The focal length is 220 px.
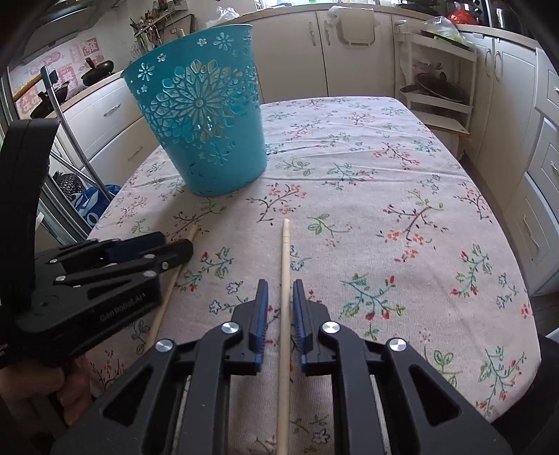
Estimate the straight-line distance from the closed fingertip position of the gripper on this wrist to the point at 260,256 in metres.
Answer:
0.038

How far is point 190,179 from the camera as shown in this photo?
20.1 cm

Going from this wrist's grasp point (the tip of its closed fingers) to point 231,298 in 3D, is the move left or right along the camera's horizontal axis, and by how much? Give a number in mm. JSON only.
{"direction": "left", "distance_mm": 34}

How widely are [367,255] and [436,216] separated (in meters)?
0.076

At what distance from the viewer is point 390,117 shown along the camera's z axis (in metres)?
0.275

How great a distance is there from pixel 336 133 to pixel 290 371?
10.71 inches

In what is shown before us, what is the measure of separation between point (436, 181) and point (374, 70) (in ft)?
3.384

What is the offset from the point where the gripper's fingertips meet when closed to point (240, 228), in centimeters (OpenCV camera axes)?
(-3.5, -4.1, 4.9)

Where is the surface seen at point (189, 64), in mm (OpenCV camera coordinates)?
(-67, -124, 109)

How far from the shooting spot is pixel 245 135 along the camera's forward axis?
0.183 meters

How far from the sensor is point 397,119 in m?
0.267

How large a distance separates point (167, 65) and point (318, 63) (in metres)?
1.082

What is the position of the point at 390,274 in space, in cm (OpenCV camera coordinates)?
(7.0, 2.6, 12.4)

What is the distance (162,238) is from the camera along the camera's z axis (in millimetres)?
171

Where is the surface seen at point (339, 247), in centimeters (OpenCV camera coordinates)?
(4.1, 0.9, 14.8)

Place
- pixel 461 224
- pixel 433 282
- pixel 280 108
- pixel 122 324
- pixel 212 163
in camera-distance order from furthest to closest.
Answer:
pixel 280 108
pixel 212 163
pixel 461 224
pixel 433 282
pixel 122 324

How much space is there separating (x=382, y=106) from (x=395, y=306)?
1.173 ft

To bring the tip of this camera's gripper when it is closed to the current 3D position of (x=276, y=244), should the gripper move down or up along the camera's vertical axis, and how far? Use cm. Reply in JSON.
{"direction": "up", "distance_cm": 2.9}

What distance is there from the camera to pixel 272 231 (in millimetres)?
170

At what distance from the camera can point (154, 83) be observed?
0.112 m

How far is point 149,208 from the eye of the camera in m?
0.229

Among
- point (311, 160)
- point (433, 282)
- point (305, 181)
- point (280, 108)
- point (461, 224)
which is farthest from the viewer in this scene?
point (280, 108)

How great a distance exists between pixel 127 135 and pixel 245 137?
128.9 centimetres

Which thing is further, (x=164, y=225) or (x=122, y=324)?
(x=164, y=225)

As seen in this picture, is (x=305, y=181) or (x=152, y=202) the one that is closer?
(x=305, y=181)

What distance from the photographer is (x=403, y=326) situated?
10.0cm

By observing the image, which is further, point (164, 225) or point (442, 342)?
point (164, 225)
